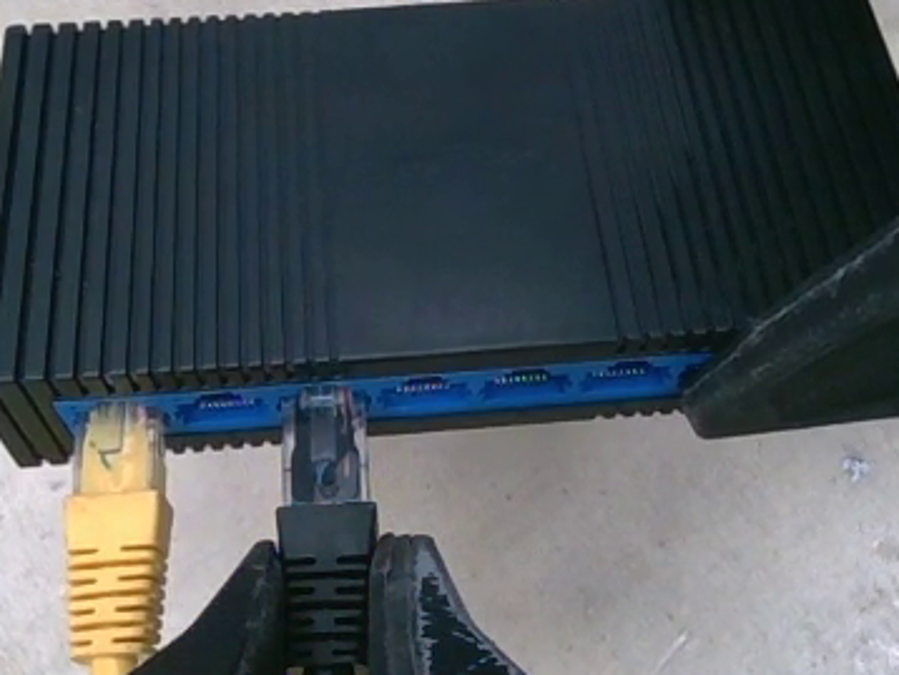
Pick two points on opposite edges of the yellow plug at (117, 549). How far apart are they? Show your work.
True size ≈ 1.3 cm
Edge pixels: (69, 549), (166, 549)
Size in pixels = 166 − 69 = 97 px
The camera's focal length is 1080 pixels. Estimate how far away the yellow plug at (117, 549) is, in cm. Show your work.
Distance from the camera = focal length × true size ÷ size in pixels = 1080 × 1.3 ÷ 97 = 14.5 cm
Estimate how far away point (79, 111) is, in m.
0.163
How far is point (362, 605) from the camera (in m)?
0.136
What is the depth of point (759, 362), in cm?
14.1
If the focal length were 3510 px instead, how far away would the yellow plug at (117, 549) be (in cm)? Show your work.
Distance from the camera = focal length × true size ÷ size in pixels = 3510 × 1.3 ÷ 97 = 47.0 cm
